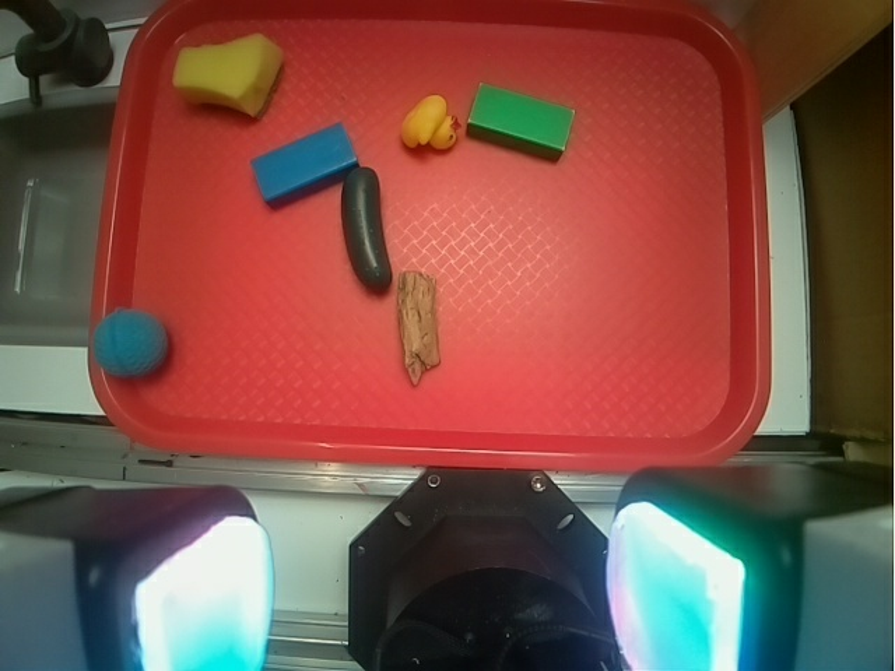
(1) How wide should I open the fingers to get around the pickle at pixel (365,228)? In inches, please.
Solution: 0.9 inches
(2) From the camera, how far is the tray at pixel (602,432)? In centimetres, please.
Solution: 28.8 centimetres
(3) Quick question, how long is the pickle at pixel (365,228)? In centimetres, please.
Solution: 7.7 centimetres
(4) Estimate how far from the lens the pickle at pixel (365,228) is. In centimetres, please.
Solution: 27.9 centimetres
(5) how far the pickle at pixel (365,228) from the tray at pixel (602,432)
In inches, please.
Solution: 7.6 inches
